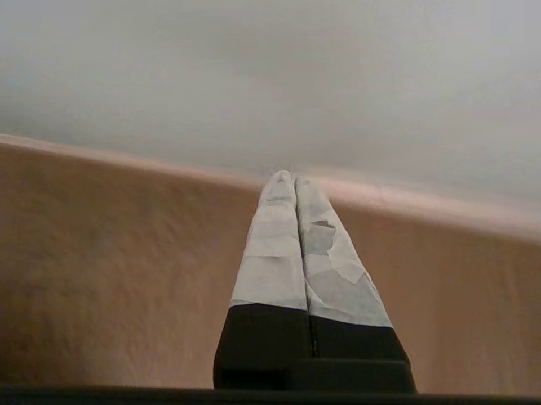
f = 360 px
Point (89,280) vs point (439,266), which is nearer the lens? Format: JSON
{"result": "point (89,280)"}

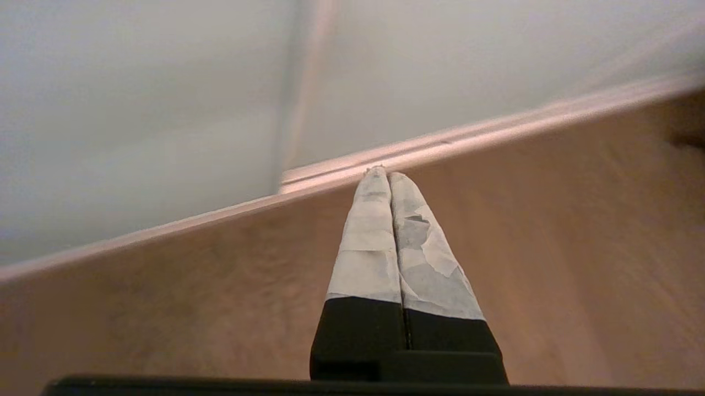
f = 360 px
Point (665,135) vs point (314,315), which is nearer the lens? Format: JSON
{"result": "point (314,315)"}

